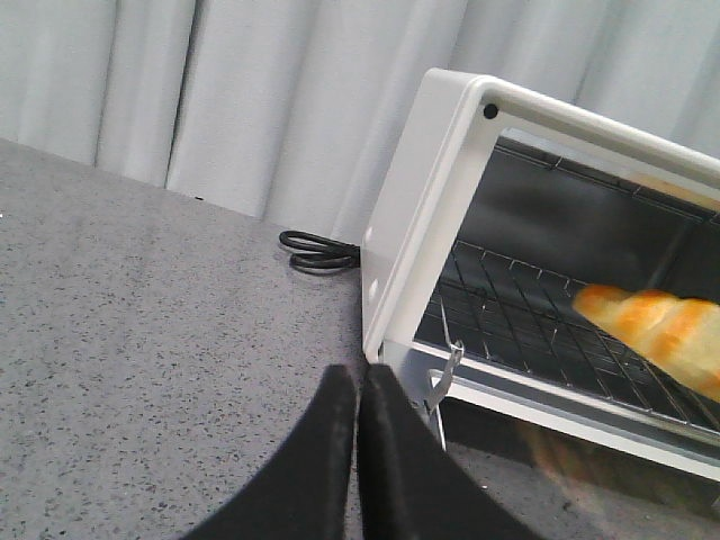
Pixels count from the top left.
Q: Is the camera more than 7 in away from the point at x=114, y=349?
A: Yes.
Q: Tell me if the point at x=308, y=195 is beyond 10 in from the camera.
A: Yes.
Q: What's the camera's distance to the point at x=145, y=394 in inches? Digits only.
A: 11.9
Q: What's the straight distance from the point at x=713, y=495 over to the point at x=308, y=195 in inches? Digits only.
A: 17.4
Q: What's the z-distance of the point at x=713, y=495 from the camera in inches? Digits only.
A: 15.0
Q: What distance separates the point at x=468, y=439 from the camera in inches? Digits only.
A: 14.2
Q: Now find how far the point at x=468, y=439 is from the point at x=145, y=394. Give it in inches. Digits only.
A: 7.9
